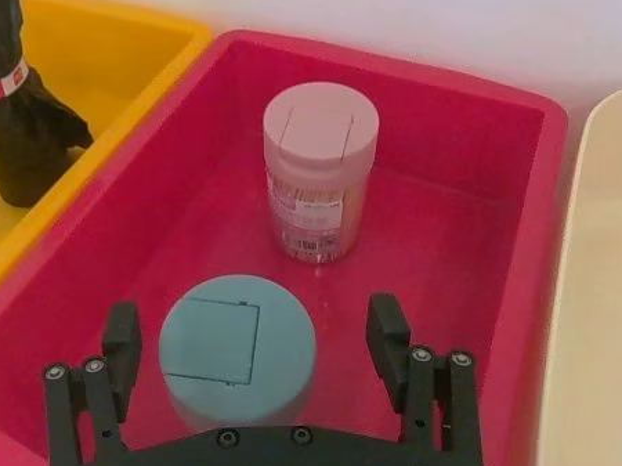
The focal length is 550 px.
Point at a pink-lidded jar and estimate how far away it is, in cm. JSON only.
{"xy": [319, 123], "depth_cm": 23.3}
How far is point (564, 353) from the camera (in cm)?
24.3
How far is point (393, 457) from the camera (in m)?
0.107
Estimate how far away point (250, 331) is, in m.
0.169
